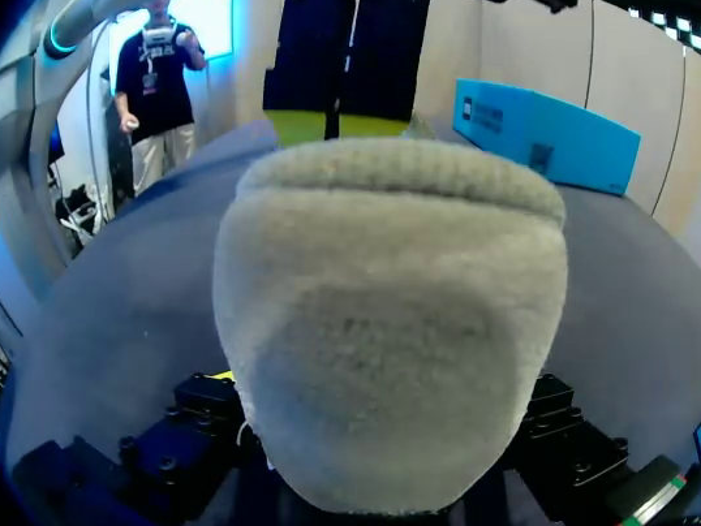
Relative to the camera, the surface at (444, 72) sits at a depth of 1328mm.
The surface at (226, 77) sits 1530mm from the camera.
The surface at (515, 46) lies at a distance from the surface at (299, 451) of about 2072mm.
Going straight from the surface at (226, 77) to the surface at (607, 301) covers 2275mm.
